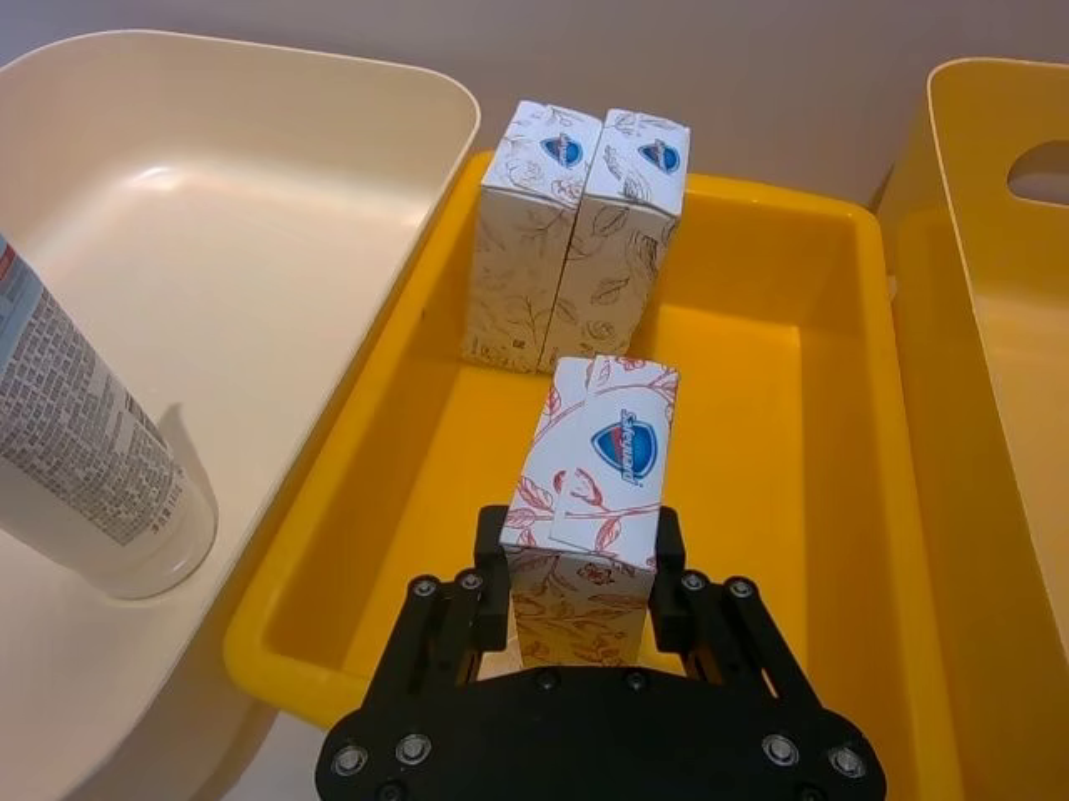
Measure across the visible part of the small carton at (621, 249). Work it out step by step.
Physical size: about 3.3 cm
Opposite edges: (573, 237), (660, 260)
Size in pixels = sqrt((660 - 573)^2 + (260 - 237)^2) = 90 px
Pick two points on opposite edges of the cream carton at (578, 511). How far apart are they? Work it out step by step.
Physical size: about 3.4 cm
Opposite edges: (512, 503), (656, 521)
Size in pixels = sqrt((656 - 512)^2 + (521 - 503)^2) = 145 px
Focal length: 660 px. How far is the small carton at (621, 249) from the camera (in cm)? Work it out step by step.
Depth = focal length * physical size / size in pixels = 660 * 3.3 / 90 = 24.2 cm
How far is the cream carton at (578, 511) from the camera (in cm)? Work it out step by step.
Depth = focal length * physical size / size in pixels = 660 * 3.4 / 145 = 15.5 cm
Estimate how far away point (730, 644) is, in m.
0.135
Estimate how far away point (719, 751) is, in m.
0.108
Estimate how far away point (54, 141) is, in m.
0.353
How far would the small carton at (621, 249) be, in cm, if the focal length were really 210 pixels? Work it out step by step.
Depth = focal length * physical size / size in pixels = 210 * 3.3 / 90 = 7.7 cm
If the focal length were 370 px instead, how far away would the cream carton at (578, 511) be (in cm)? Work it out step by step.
Depth = focal length * physical size / size in pixels = 370 * 3.4 / 145 = 8.7 cm
